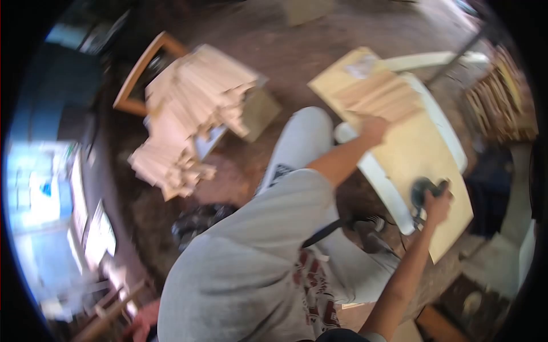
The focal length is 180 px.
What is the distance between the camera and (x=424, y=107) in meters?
0.471

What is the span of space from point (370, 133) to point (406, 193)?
275mm

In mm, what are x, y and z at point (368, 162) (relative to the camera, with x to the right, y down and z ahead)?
(318, -58, 545)

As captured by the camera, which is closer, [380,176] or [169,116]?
[380,176]

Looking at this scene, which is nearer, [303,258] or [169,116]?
[303,258]

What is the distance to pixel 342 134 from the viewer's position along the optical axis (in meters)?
0.556

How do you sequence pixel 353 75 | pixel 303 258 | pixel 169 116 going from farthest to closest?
pixel 169 116 → pixel 353 75 → pixel 303 258

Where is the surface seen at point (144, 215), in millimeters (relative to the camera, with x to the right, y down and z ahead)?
(-821, 229, 849)

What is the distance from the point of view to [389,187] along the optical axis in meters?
0.530

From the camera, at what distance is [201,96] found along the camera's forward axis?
0.577 meters

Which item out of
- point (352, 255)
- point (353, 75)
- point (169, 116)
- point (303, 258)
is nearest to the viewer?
point (303, 258)

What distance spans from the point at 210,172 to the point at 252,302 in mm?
538

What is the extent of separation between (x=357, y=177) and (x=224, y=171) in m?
0.843

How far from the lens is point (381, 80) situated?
1.603 feet

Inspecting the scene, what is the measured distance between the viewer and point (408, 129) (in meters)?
0.484

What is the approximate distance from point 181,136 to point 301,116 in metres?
0.494

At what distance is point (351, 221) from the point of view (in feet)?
2.952

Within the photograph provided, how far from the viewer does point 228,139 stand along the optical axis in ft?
3.719

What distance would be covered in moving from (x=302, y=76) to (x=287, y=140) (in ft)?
2.962

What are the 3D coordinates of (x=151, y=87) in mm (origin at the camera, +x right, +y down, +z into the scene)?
(-706, -525, 706)

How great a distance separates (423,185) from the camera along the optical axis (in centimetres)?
44.8

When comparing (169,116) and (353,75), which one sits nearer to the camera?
(353,75)

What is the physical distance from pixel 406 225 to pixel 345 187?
1.436 ft
